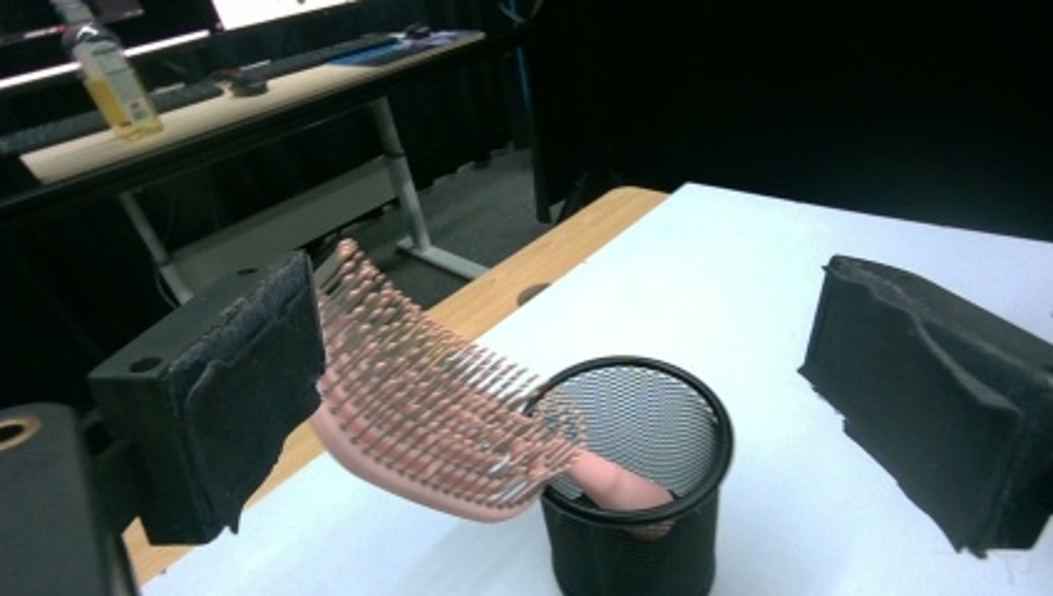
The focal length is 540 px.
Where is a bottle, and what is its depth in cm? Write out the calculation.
Pixel: (122, 100)
Endpoints: (83, 79), (123, 57)
Size in pixels = √((123 − 83)² + (79 − 57)²) = 46 px
Physical size ≈ 7.6 cm
Depth = focal length × physical size ÷ size in pixels = 540 × 7.6 ÷ 46 = 89.2 cm
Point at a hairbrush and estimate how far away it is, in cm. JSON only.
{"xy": [435, 420], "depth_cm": 17.3}
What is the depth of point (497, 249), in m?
1.92
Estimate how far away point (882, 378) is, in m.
0.08
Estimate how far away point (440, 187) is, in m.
2.49
